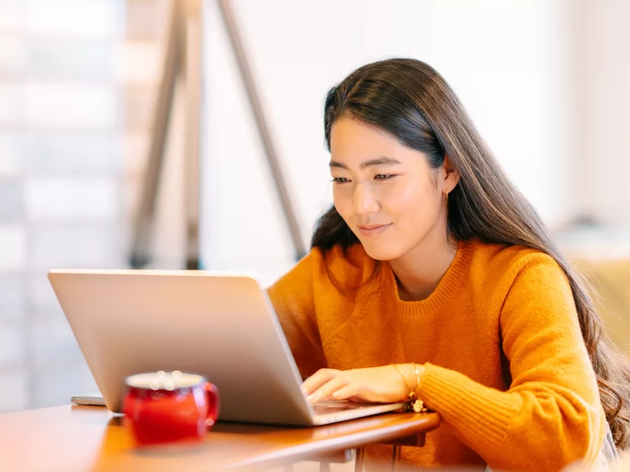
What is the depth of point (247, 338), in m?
1.87
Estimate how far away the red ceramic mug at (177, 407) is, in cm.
174.7
